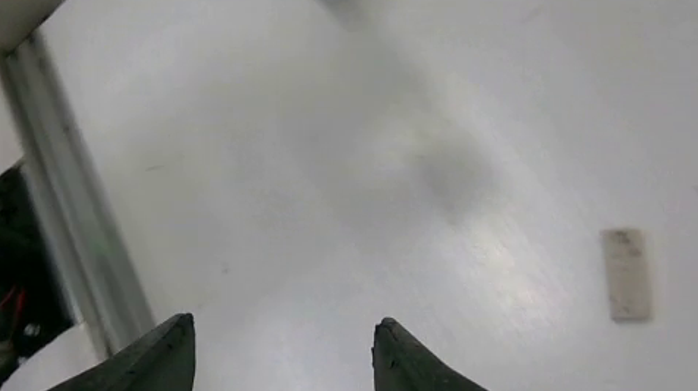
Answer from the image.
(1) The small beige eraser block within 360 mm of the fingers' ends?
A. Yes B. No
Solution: A.
